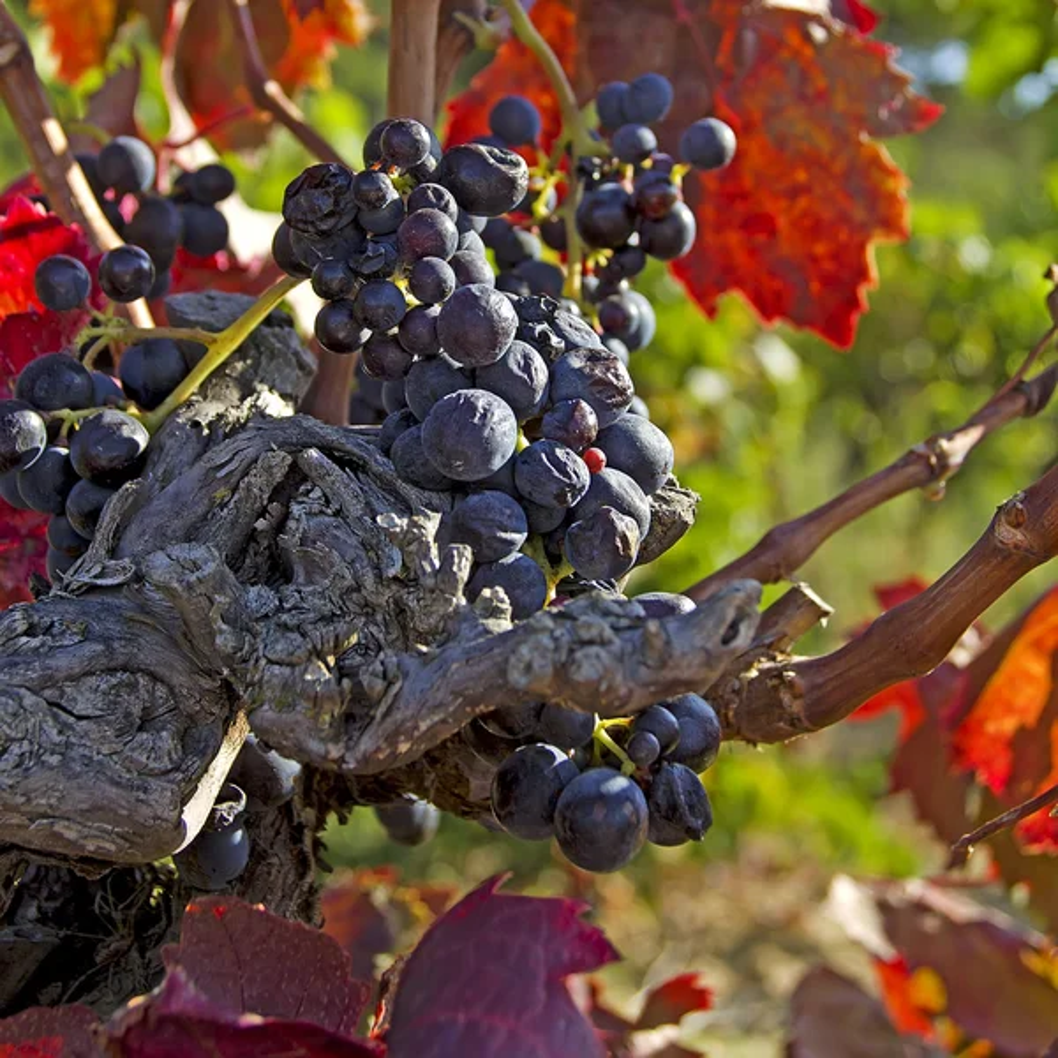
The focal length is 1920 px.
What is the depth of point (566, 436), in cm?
28.3
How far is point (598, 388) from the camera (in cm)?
28.7
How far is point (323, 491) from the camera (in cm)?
29.4
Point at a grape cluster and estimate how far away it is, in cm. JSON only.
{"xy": [605, 773], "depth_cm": 27.7}
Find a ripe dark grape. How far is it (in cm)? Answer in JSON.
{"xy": [602, 820], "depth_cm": 27.2}
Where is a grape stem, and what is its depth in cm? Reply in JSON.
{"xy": [217, 348], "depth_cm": 31.8}
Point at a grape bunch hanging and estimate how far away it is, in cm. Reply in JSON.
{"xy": [528, 413], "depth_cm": 28.5}
